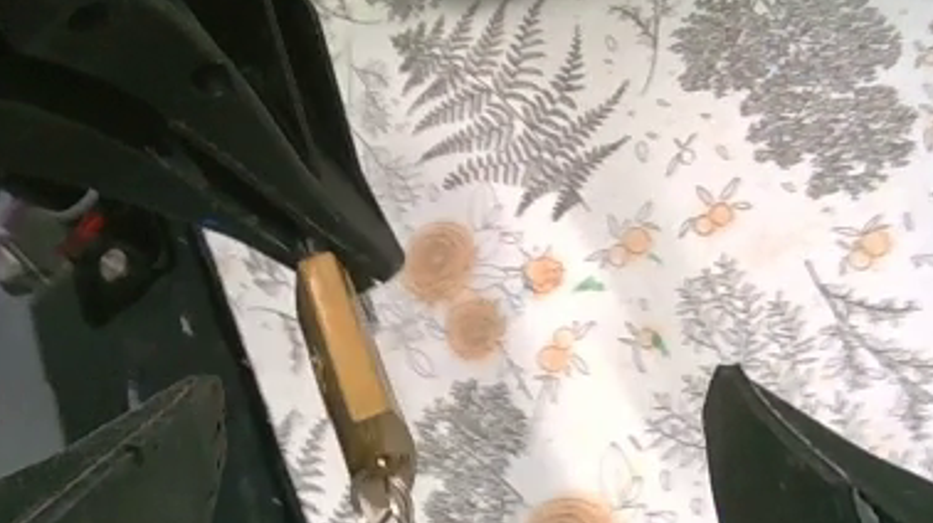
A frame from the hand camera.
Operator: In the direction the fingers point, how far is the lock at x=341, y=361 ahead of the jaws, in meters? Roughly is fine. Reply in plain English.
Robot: Projected onto the approach axis, the distance from the fingertips to the lock at x=341, y=361 comes to 0.04 meters.
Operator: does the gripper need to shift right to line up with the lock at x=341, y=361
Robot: No.
